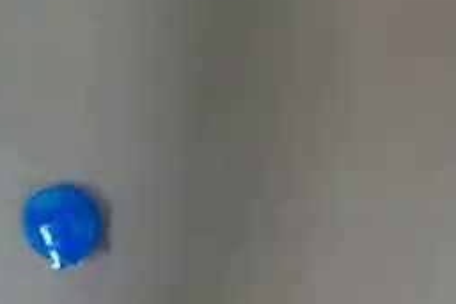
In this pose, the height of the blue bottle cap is 4 cm.
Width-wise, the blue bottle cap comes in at 7 cm.
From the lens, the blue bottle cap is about 54 cm away.
